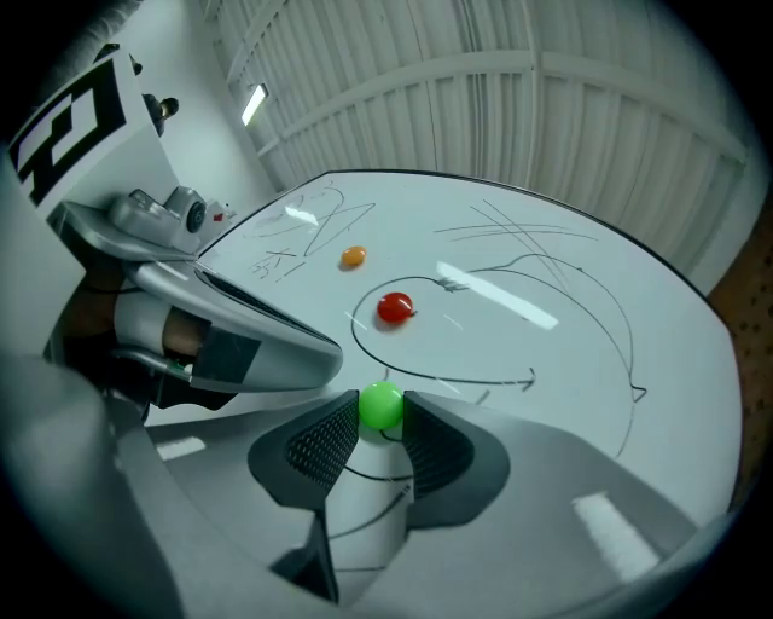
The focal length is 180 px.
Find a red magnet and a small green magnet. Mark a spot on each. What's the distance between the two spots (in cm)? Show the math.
Red magnet: pixel (394, 310), depth ≈ 13.9 cm
Small green magnet: pixel (381, 401), depth ≈ 10.2 cm
Gap in the image plane ≈ 5.5 cm
Depth gap = 13.9 - 10.2 = 3.7 cm
Straight-line distance = sqrt(gap in the image plane^2 + depth gap^2) = sqrt(5.5^2 + 3.7^2) = 6.6 cm
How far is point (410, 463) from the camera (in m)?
0.096
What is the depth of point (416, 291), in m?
0.158
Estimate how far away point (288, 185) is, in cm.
290.5
